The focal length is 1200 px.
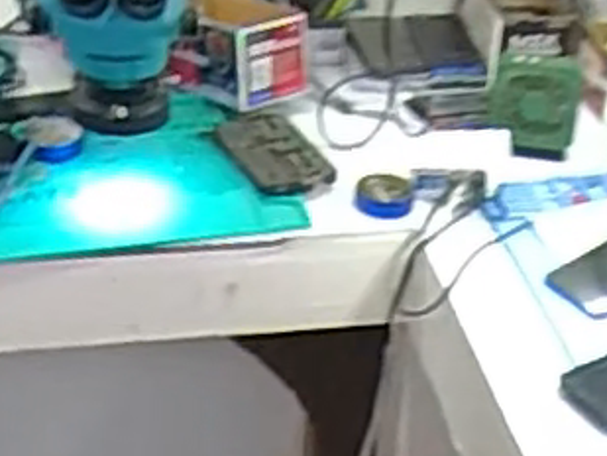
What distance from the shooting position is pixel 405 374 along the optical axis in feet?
4.074

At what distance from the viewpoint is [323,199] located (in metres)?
1.218

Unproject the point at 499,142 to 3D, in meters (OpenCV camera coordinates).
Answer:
(0.213, -0.093, 1.293)

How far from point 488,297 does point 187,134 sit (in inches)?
15.37

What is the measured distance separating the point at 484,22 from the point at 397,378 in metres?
0.491

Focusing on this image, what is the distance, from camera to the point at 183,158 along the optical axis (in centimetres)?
126.5

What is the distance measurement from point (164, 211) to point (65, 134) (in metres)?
0.143

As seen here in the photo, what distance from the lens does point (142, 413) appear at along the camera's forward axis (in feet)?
6.014

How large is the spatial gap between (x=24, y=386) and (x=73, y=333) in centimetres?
65.4

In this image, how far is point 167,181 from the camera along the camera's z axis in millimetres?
1234

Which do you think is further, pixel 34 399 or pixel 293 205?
pixel 34 399

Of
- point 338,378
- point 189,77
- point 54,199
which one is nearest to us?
point 54,199

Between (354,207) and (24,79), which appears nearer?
(354,207)

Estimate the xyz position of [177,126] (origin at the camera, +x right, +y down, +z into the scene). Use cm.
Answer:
(-13.4, -10.8, 128.7)

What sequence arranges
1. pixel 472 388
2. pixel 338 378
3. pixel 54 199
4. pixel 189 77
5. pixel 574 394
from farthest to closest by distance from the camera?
pixel 338 378 → pixel 189 77 → pixel 54 199 → pixel 472 388 → pixel 574 394

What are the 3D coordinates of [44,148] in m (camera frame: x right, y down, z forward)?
(-0.261, -0.080, 1.224)

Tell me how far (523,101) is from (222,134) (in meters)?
0.326

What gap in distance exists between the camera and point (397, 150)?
1303mm

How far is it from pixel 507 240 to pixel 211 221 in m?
0.291

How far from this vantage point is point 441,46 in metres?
1.557

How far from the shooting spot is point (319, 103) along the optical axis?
1.386 m

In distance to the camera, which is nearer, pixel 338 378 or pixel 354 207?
pixel 354 207

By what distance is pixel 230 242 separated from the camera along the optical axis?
46.11 inches
